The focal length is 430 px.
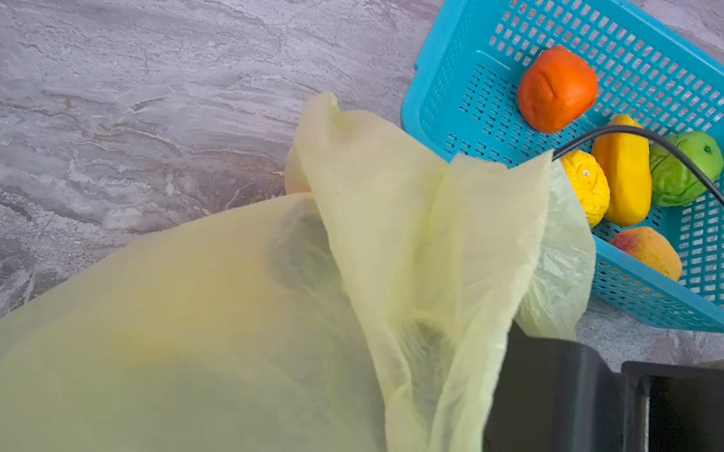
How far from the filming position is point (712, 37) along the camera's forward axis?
0.600 meters

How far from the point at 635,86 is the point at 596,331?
0.814 feet

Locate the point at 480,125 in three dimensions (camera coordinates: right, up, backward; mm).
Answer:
(124, 96, -436)

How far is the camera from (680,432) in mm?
141

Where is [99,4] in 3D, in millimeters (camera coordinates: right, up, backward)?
(-213, 170, -399)

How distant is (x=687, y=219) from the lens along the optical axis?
0.426 meters

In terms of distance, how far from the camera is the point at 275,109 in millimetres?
396

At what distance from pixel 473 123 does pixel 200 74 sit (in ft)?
0.831

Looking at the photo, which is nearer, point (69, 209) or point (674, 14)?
point (69, 209)

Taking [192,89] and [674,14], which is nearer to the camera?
[192,89]

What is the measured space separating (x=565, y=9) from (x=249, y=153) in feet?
1.075

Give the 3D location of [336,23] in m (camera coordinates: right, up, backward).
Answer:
(-0.021, 0.187, -0.447)

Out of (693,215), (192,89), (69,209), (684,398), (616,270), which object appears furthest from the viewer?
(693,215)

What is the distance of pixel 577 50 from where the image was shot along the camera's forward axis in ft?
1.422

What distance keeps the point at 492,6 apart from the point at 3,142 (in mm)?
422

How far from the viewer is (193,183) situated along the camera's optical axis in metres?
0.356

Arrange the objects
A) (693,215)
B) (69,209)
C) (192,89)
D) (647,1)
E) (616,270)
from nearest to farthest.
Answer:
(616,270), (69,209), (192,89), (693,215), (647,1)

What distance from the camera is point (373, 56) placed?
0.442 meters

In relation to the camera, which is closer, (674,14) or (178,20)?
(178,20)

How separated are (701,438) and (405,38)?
0.419 metres

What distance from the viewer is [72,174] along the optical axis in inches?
13.39

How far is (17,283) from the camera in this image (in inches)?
12.07

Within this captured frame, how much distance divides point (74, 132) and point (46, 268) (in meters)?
0.099
